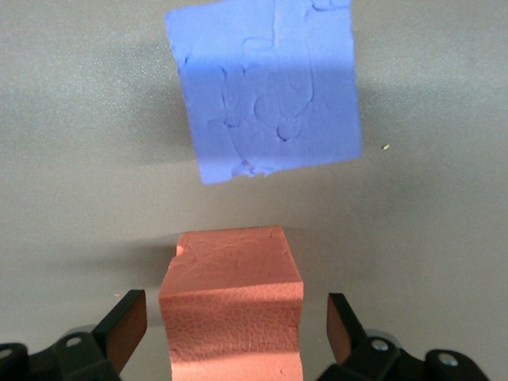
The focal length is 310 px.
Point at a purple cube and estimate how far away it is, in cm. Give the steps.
Location: (268, 91)
Edges: (183, 98), (355, 69)
Span in the image = sqrt((355 - 183)^2 + (98 - 69)^2) = 174 px
Actual span: about 6.1 cm
Depth = focal length * actual span / span in the image = 310 * 6.1 / 174 = 10.9 cm
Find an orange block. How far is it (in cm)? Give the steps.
Location: (231, 306)
Edges: (159, 303), (302, 303)
Span in the image = 302 - 159 = 143 px
Actual span: about 5.9 cm
Depth = focal length * actual span / span in the image = 310 * 5.9 / 143 = 12.8 cm
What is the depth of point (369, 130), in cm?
17.3
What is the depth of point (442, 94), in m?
0.171
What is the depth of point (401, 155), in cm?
17.9
